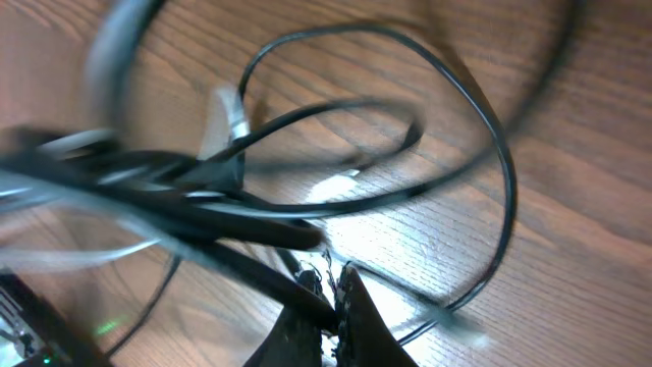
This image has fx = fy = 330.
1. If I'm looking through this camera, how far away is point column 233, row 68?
Approximately 26.2 cm.
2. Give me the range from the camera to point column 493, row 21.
Approximately 17.9 cm.
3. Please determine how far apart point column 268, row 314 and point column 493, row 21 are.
Approximately 26.8 cm.
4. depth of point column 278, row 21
Approximately 23.8 cm.
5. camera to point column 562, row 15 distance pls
Approximately 16.6 cm.
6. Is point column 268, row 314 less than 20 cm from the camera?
No.
